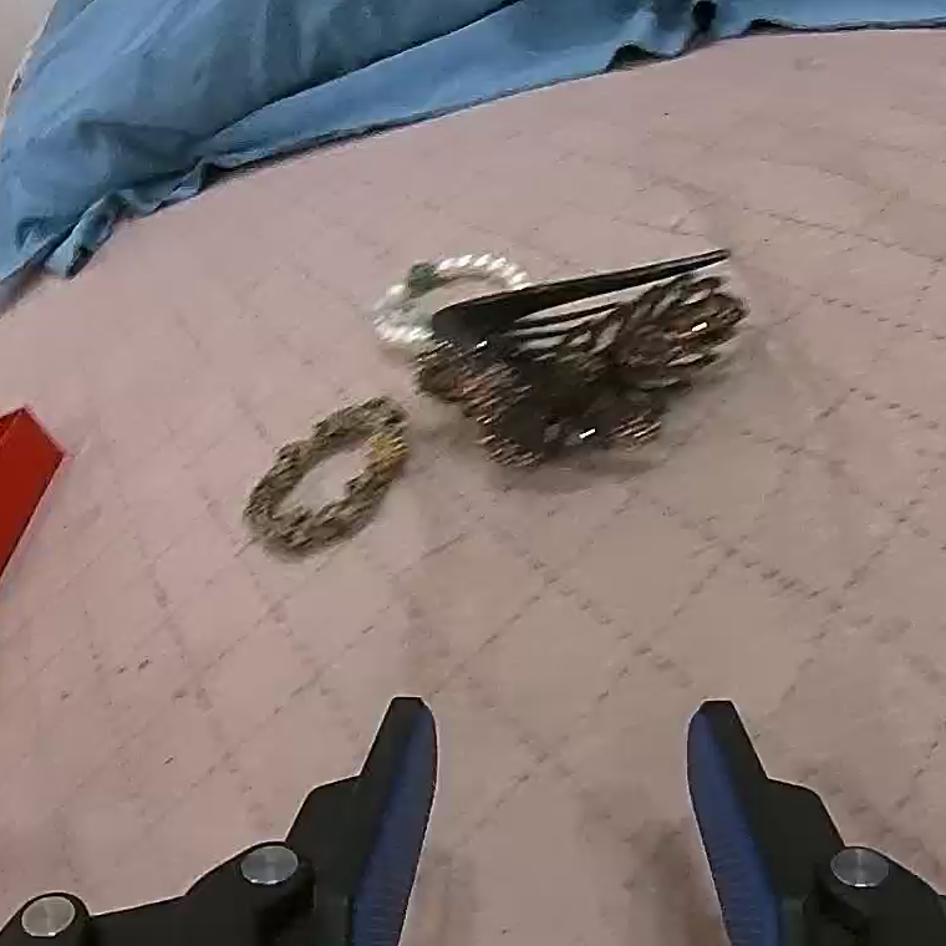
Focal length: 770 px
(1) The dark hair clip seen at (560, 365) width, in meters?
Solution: roughly 0.050 meters
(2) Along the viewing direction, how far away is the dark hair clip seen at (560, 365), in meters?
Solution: Close to 0.204 meters.
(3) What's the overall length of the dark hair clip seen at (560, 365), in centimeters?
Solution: Roughly 9.6 centimeters.
